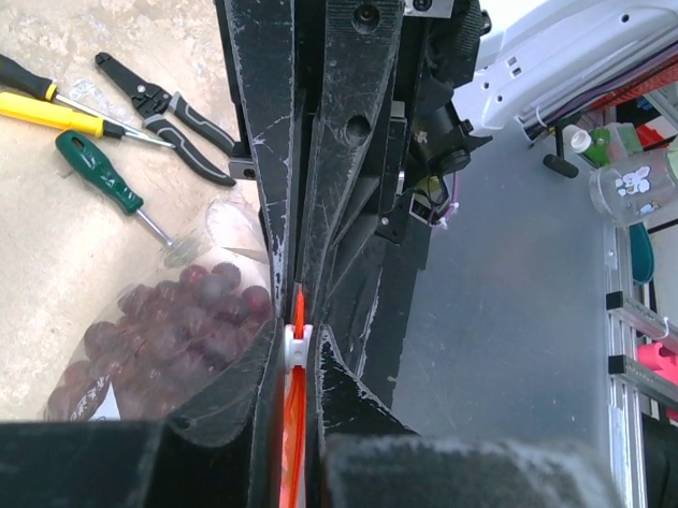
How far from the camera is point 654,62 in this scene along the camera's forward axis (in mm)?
679

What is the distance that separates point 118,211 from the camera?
0.409 meters

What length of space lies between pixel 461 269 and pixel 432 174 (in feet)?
0.497

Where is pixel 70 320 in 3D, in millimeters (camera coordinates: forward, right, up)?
(363, -216, -54)

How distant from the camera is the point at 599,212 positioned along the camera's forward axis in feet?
2.833

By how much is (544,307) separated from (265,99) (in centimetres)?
64.9

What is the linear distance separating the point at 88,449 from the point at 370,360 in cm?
48.1

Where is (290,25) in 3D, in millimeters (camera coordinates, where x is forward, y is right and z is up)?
(139, -15, 69)

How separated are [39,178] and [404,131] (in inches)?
13.55

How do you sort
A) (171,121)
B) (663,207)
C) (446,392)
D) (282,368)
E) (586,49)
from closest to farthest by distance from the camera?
(282,368), (586,49), (171,121), (446,392), (663,207)

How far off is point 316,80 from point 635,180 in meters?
0.834

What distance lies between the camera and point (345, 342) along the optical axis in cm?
49.2

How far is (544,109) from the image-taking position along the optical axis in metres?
0.798

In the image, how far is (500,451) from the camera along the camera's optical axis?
0.032 metres

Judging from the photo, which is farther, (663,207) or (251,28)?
(663,207)

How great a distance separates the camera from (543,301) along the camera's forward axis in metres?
0.699

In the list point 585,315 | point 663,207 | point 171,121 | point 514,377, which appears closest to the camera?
point 171,121

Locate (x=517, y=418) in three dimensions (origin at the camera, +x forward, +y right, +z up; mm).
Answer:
(594, 226, -209)

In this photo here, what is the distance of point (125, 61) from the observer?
1.494 ft

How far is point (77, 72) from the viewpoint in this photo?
0.426m

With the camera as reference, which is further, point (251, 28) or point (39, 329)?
point (39, 329)

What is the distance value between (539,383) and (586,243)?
11.99 inches

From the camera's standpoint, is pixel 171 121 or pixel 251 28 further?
pixel 171 121
